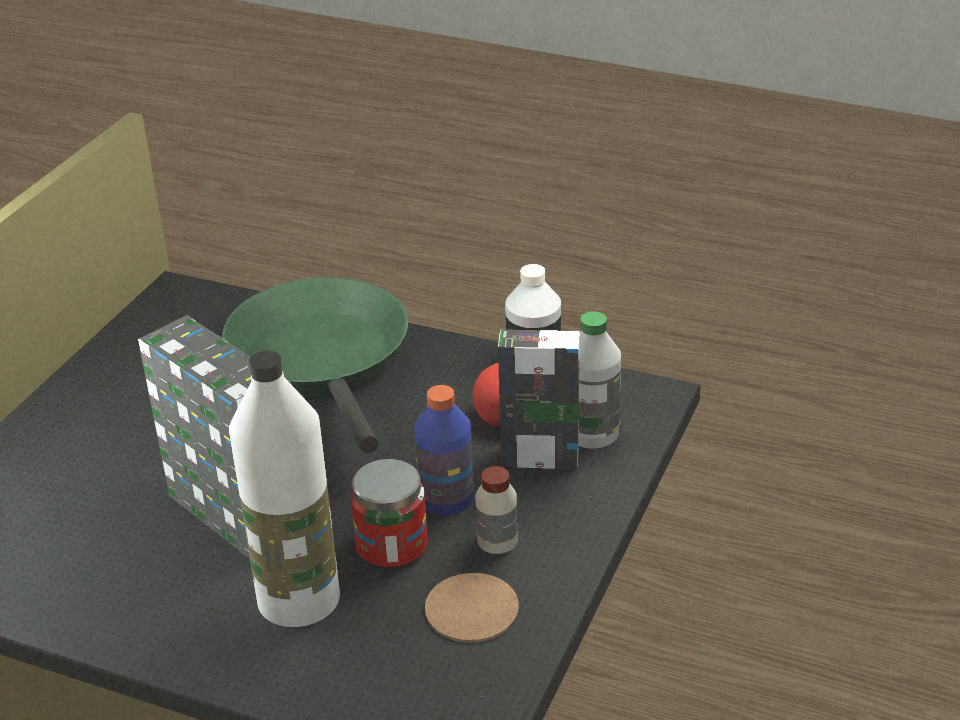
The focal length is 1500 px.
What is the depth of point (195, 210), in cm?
419.0
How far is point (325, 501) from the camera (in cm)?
150.8
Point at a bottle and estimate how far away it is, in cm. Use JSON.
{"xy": [284, 498], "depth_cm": 146.3}
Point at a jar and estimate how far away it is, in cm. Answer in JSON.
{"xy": [389, 513], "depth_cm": 158.6}
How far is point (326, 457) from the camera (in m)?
1.791
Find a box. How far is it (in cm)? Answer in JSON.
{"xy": [539, 398], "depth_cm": 170.2}
